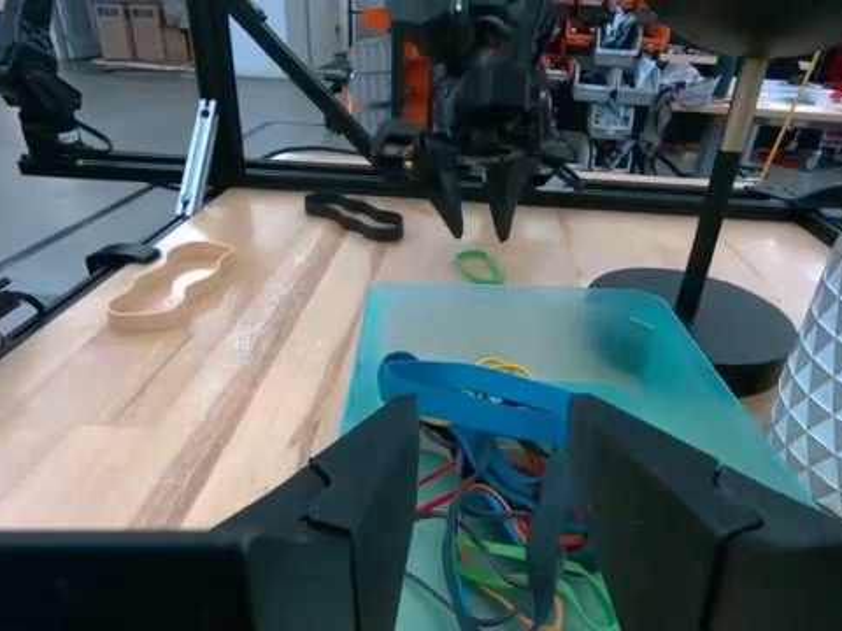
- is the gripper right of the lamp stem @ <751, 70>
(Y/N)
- N.
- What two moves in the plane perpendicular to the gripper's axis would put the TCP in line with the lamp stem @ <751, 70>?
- Right by 7.0 inches and up by 3.0 inches.
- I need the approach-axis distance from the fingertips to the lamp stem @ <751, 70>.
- ~11.0 inches.
